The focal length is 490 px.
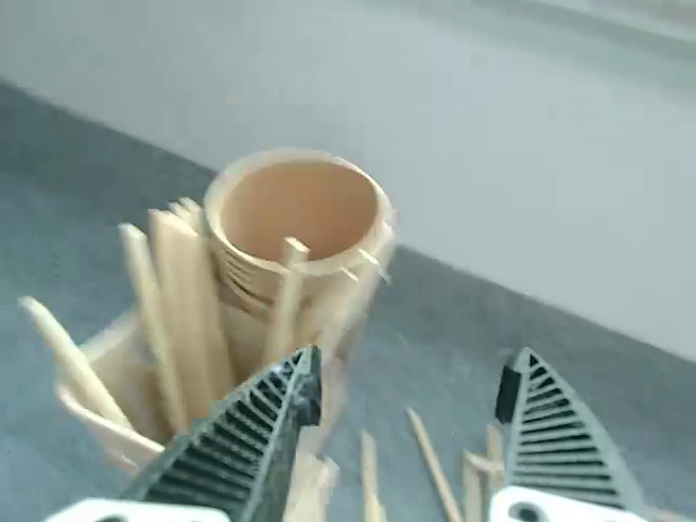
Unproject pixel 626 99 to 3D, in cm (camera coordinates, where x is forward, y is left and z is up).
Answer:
(32.8, -17.9, 10.8)

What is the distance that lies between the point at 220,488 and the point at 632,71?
0.348 m

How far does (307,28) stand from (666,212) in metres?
0.310

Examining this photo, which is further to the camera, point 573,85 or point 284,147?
point 284,147

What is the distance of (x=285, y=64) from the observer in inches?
16.88

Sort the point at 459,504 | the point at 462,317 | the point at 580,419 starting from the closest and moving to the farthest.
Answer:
the point at 580,419 → the point at 459,504 → the point at 462,317

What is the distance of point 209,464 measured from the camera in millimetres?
84

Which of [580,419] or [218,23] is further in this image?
[218,23]

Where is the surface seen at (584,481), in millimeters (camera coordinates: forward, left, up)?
(79, -37, -36)

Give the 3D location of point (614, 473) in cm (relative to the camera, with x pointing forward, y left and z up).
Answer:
(8.1, -4.2, -3.5)

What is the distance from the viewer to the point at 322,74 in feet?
1.370

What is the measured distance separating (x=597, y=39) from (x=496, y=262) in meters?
0.200

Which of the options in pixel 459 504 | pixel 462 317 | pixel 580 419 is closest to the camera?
pixel 580 419

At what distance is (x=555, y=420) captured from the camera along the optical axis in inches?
3.66

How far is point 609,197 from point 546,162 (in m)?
0.053

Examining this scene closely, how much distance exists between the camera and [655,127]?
33.1 cm

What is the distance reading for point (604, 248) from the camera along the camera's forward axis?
0.398 metres

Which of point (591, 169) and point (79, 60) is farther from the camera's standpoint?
point (79, 60)

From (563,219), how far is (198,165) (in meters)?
0.387

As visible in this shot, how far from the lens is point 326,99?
1.413 feet

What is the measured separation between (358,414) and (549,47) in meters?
0.283

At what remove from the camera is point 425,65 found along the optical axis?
0.374 meters

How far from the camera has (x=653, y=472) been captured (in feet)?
1.124
